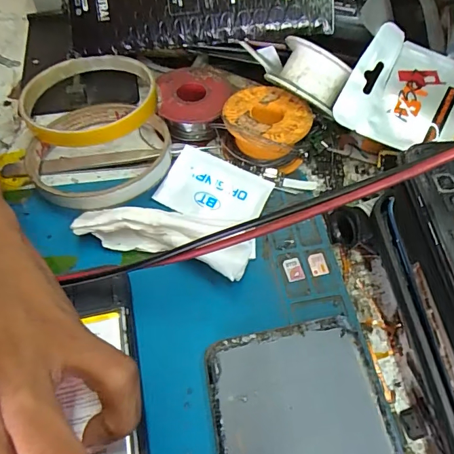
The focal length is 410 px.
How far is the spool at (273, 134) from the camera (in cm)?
25.7
